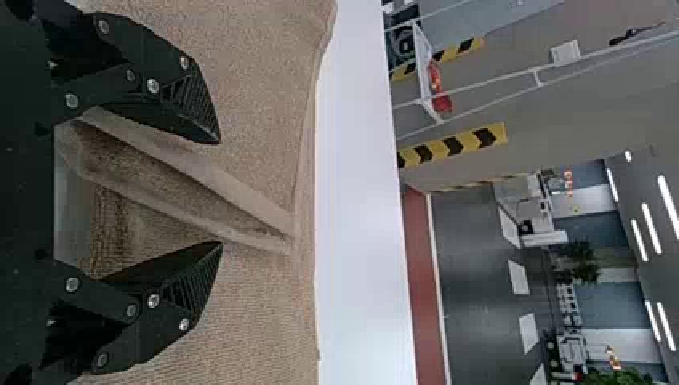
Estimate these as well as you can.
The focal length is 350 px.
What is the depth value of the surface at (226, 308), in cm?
21 centimetres
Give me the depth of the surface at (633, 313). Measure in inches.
431 inches
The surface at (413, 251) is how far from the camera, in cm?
264 centimetres
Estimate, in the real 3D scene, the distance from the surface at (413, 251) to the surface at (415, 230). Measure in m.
0.19 metres
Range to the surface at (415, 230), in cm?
276 centimetres
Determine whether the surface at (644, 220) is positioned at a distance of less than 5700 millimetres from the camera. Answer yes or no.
no
